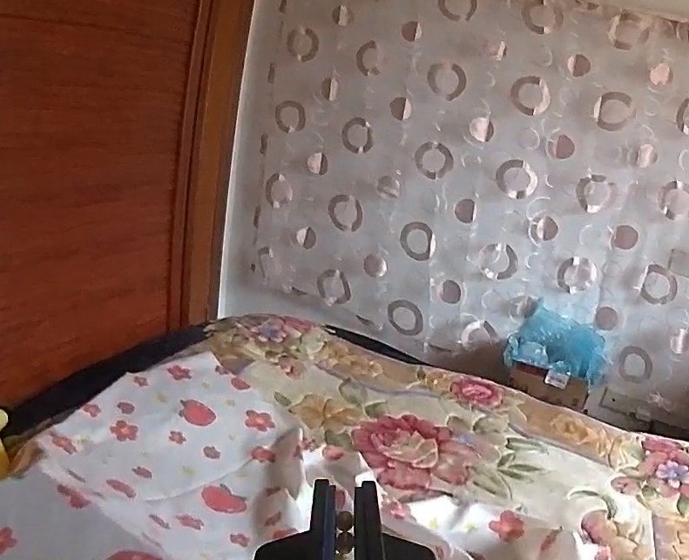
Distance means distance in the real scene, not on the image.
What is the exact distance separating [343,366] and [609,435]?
71.8 cm

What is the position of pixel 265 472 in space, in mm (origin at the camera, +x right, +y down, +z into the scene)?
(-149, 355, 946)

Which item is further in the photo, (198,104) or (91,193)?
(198,104)

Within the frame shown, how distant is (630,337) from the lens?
1818 millimetres

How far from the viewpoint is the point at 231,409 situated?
3.599ft

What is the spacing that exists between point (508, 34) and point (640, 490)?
63.05 inches

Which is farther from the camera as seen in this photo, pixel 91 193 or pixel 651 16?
pixel 651 16

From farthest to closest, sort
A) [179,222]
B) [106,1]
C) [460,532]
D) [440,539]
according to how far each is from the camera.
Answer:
[179,222]
[106,1]
[460,532]
[440,539]

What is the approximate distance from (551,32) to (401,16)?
0.578 metres

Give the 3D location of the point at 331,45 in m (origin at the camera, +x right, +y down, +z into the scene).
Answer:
(-0.053, -0.978, 2.079)

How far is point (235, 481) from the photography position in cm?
89.5

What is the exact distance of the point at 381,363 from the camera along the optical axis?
4.726 ft

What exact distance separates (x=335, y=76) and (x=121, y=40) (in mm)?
1214

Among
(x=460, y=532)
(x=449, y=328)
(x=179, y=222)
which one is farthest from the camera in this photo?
(x=449, y=328)

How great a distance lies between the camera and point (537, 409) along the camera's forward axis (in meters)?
1.276

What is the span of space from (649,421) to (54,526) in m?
2.001

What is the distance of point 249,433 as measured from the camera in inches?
41.18

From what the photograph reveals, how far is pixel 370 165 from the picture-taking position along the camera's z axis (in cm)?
211.8

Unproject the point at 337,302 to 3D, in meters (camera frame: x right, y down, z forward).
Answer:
(-0.030, 0.096, 2.299)

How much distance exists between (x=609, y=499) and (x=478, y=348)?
112.7cm

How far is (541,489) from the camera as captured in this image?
99.8cm

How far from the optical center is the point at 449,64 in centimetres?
191.4

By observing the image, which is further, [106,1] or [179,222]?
[179,222]
